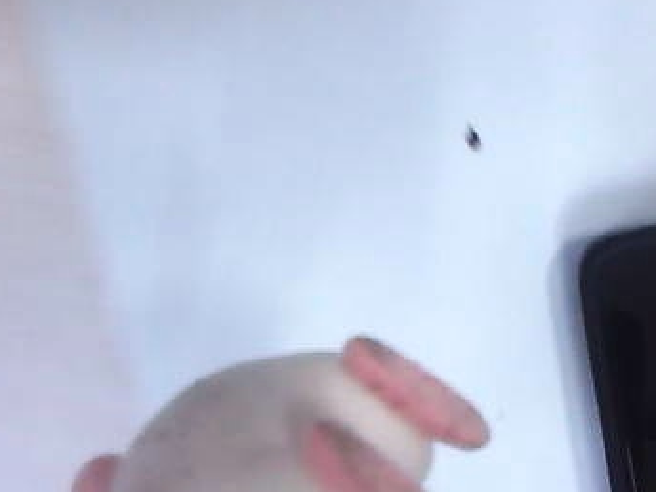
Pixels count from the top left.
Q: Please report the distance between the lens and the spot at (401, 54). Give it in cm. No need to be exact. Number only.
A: 16
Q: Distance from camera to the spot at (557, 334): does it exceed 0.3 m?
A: nope
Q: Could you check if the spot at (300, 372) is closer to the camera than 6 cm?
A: nope
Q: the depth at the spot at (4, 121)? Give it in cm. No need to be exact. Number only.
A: 19
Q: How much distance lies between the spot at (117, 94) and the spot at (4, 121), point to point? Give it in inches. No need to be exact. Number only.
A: 1
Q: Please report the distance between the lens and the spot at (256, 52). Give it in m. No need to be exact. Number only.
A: 0.17
